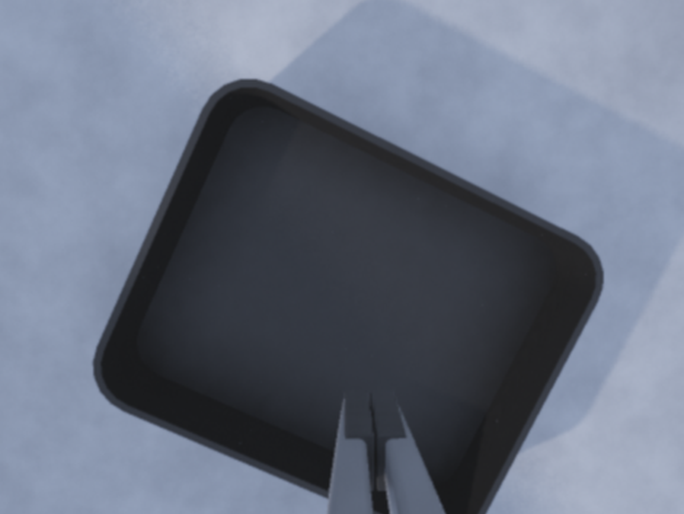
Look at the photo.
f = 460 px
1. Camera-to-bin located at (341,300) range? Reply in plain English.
In this image, the depth of the bin located at (341,300) is roughly 14.5 inches.
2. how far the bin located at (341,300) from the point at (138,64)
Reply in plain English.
Taking depth into account, the bin located at (341,300) and the point at (138,64) are 9.3 inches apart.
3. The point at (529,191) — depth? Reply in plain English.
By my estimate, the point at (529,191) is 14.4 inches from the camera.
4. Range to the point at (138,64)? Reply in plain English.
Looking through the camera, the point at (138,64) is about 13.8 inches away.
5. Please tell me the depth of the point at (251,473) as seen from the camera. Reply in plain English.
The camera is separated from the point at (251,473) by 15.1 inches.
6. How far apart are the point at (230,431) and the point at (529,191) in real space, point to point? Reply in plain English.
The Euclidean distance from the point at (230,431) to the point at (529,191) measures 11.5 inches.
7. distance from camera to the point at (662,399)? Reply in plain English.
The point at (662,399) sits 15.1 inches from the camera.
